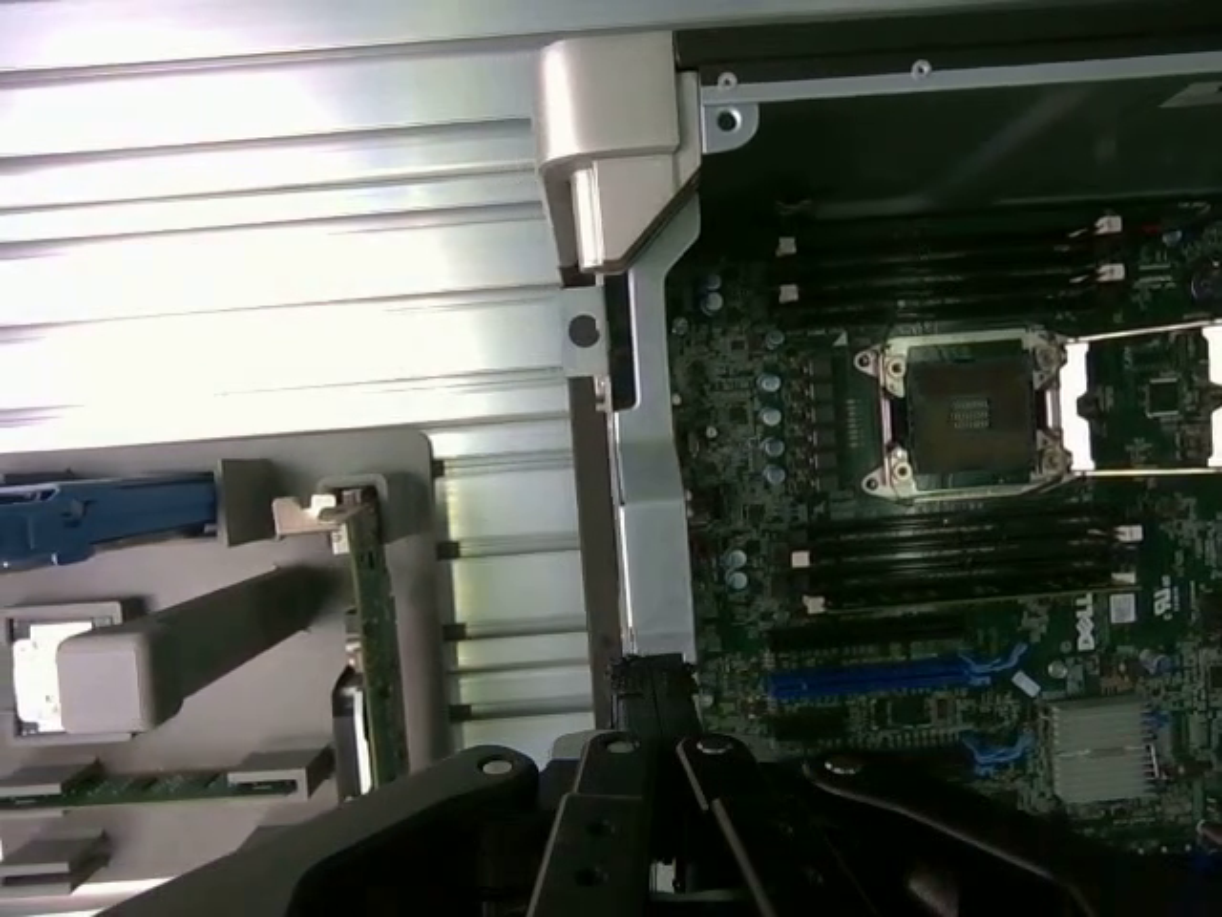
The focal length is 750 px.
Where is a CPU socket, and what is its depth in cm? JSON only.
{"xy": [969, 409], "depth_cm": 34.0}
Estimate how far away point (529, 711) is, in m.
0.364
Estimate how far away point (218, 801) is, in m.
0.329
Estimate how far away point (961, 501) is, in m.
0.342
